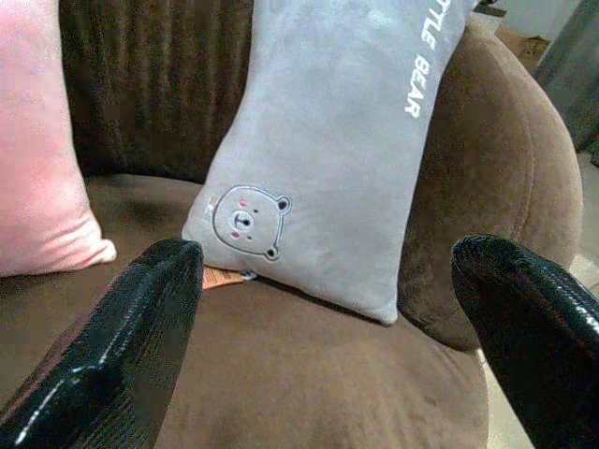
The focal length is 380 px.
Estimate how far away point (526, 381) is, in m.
0.074
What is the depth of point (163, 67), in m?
0.543
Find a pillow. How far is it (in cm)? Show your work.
Location: (302, 203)
Edges: (237, 115), (419, 159)
Size in pixels = sqrt((419 - 237)^2 + (159 - 115)^2) = 187 px
Physical size ≈ 21.4 cm
Depth = focal length * physical size / size in pixels = 380 * 21.4 / 187 = 43.5 cm
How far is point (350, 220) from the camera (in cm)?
40.3
